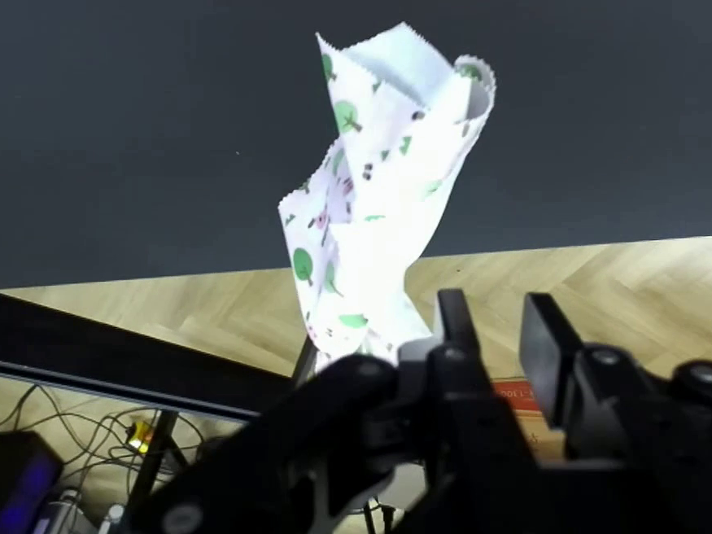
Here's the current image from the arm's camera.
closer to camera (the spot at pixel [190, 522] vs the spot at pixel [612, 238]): The spot at pixel [190, 522]
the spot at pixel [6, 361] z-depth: 39.0 centimetres
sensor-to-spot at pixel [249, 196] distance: 52.4 centimetres
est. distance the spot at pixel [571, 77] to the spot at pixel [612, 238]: 16.6 centimetres
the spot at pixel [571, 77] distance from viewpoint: 43.0 centimetres
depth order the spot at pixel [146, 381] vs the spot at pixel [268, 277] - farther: The spot at pixel [268, 277]
